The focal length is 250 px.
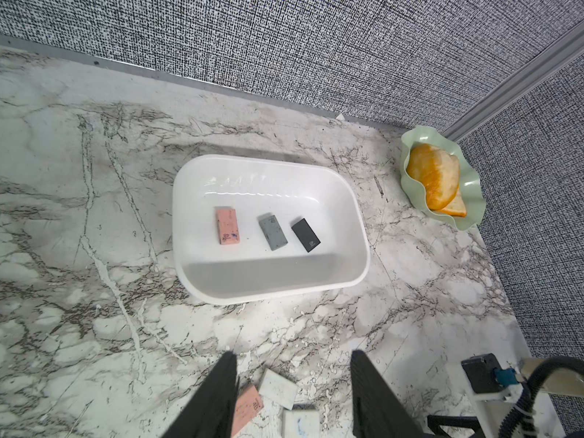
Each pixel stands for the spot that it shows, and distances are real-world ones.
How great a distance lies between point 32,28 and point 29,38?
0.048 ft

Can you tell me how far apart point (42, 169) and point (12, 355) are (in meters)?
0.171

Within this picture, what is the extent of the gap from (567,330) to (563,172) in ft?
1.010

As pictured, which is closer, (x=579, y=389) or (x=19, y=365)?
(x=19, y=365)

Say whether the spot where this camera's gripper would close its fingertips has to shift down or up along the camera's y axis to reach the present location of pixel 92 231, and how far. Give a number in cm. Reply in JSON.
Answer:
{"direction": "up", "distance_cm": 3.9}

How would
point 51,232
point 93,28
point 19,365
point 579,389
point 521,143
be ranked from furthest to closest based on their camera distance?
point 521,143 → point 579,389 → point 93,28 → point 51,232 → point 19,365

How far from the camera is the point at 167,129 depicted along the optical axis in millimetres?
340

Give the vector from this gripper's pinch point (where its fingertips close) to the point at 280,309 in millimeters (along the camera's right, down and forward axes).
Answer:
(-14, 58, 219)

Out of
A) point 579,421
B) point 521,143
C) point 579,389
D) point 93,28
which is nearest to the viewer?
point 93,28

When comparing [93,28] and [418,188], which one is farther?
[418,188]

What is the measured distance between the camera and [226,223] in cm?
31.5

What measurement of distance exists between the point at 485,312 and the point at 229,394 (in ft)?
1.908

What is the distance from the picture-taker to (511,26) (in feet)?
1.498

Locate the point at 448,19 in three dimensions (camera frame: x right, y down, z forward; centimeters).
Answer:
(26.3, -31.5, 42.0)

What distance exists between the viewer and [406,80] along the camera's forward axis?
50.9 cm

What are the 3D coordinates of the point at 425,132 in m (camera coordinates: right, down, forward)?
(0.282, -0.171, 0.525)

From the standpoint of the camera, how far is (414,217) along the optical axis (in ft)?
1.621

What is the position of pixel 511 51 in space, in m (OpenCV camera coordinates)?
(0.443, -0.318, 0.504)

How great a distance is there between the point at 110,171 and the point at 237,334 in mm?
234

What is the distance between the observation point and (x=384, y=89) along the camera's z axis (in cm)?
51.6

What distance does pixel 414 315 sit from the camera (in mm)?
405

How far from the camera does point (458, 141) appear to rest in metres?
0.681

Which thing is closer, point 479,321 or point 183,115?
point 183,115

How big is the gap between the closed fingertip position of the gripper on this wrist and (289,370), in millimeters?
230

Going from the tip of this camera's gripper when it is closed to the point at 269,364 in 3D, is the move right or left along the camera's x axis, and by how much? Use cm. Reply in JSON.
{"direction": "left", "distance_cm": 2.5}

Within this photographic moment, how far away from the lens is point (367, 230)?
0.428 meters

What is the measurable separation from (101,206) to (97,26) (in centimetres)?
23.9
